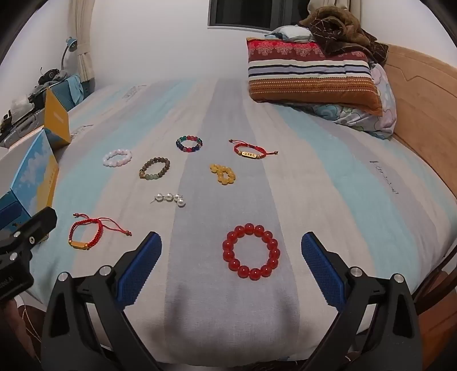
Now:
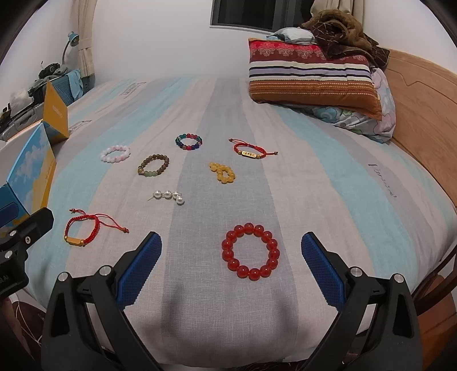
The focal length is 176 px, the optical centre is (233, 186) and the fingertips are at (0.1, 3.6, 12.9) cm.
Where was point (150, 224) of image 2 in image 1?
[153, 227]
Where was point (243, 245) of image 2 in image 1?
[244, 246]
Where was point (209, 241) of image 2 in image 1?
[211, 242]
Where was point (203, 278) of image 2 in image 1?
[205, 279]
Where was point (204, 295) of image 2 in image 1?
[207, 296]
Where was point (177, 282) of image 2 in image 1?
[179, 283]
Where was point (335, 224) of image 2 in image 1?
[336, 223]
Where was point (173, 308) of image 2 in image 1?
[176, 308]
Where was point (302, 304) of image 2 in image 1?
[303, 303]
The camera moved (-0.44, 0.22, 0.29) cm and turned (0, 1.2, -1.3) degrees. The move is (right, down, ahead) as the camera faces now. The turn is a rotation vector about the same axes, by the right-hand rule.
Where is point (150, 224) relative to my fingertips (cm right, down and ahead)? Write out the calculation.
In image 1: (153, 227)
Lens distortion: too large to triangulate
Depth by eye ~ 21.0 cm
Right of the camera ~ -10.9 cm
Down from the camera ~ 5.1 cm
From the fingertips = (right, down, depth) - fingertips = (-10.9, 5.1, 21.0) - (0.1, 3.6, 12.9) = (-11.0, 1.5, 8.1) cm
Between the fingers? no
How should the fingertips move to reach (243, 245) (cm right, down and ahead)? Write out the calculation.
In image 1: (244, 246)
Lens distortion: small
With the camera's turn undone = (244, 246) rotated by (0, -1.2, 1.3) degrees = (239, 246)
Shift in x = 239 - 243 = -4 px, too small to triangulate
Depth by eye ~ 20.7 cm
Right of the camera ~ 1.2 cm
Down from the camera ~ 7.4 cm
From the fingertips = (right, down, depth) - fingertips = (1.2, 7.4, 20.7) - (0.1, 3.6, 12.9) = (1.1, 3.8, 7.8) cm
Between the fingers? no
